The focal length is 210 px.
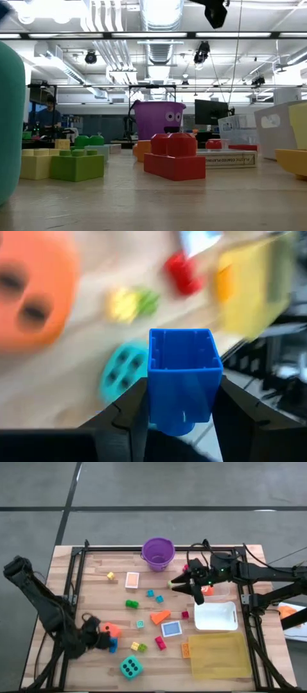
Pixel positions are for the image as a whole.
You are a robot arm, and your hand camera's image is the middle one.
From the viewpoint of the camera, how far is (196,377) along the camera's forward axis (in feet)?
0.277

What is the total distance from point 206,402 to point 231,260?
36.4 cm

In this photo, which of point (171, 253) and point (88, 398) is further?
point (171, 253)

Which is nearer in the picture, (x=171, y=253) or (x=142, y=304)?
(x=142, y=304)

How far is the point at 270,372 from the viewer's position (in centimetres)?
73.3

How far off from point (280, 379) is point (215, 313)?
46.8 centimetres

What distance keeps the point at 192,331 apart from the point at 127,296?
0.529ft

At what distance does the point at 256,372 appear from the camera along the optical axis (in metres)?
0.742

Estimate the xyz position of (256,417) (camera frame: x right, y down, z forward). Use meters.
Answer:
(0.031, 0.022, 0.062)

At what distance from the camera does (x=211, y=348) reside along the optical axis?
9.6 centimetres

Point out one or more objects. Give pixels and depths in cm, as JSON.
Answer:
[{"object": "blue block", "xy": [182, 375], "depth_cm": 8.5}]

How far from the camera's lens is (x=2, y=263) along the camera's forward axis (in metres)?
0.114

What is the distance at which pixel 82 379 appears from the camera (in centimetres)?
25.0

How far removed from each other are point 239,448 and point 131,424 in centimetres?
3.6

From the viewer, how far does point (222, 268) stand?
1.262 feet

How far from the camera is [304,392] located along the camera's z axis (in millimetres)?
651

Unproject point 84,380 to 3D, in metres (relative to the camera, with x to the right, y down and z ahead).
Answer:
(-0.083, 0.041, 0.251)
